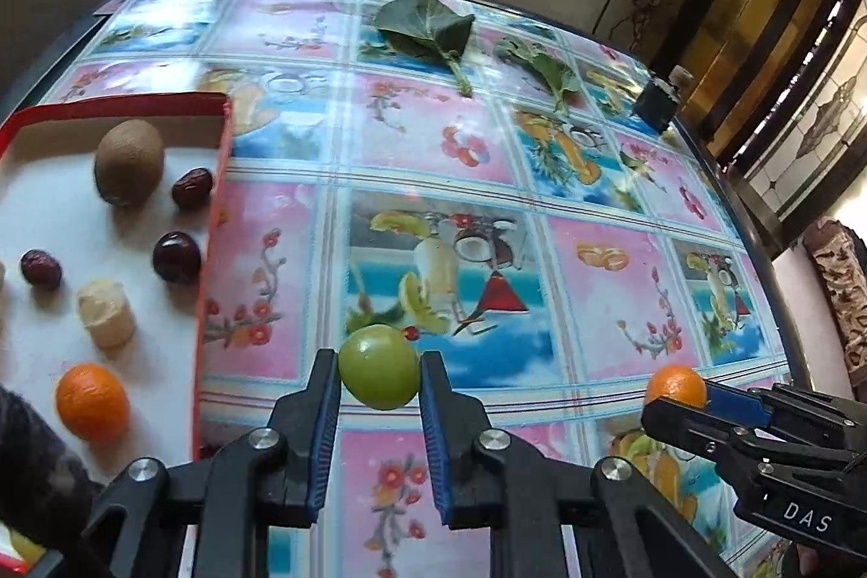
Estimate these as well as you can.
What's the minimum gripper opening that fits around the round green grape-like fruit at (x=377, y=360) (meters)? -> 0.026 meters wide.
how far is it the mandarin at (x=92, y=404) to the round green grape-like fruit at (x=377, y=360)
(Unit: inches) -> About 4.8 inches apart.
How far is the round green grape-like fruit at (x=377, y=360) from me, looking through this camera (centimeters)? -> It's about 11.3 centimeters away.
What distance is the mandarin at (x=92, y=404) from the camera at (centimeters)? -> 12.7 centimeters or so.
